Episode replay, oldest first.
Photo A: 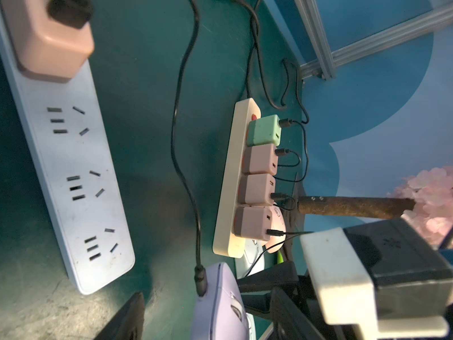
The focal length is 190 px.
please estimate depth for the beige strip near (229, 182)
11.5 in or so.

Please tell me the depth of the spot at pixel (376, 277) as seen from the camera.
I'd say 2.8 in.

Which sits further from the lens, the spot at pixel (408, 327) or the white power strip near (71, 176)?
It would be the white power strip near (71, 176).

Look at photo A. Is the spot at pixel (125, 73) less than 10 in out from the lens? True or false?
true

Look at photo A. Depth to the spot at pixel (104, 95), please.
I'd say 6.4 in.

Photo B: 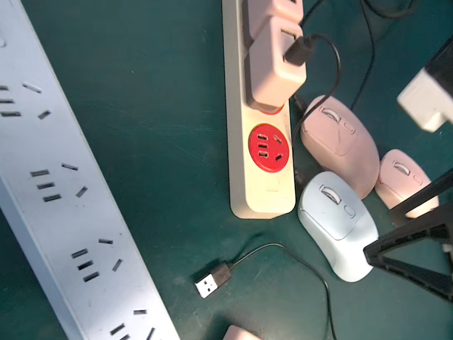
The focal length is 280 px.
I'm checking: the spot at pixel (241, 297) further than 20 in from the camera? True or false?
false

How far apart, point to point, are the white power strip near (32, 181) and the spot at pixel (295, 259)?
About 7.3 in, straight-line.

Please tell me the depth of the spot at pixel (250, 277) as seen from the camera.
I'd estimate 8.6 in.

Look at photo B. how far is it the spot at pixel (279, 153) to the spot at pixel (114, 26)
The distance is about 5.6 in.

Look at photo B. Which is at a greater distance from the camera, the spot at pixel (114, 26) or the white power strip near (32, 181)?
The spot at pixel (114, 26) is the more distant one.

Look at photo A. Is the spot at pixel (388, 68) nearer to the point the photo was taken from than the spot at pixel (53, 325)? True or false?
false

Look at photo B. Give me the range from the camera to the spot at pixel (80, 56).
Around 8.3 in.

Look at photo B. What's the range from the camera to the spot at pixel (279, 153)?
Somewhere near 8.6 in.

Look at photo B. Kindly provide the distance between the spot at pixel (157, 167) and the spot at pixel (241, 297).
I'd say 4.4 in.

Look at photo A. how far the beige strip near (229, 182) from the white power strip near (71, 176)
Approximately 8.2 in.

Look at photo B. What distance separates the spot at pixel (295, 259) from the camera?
Estimated at 9.2 in.

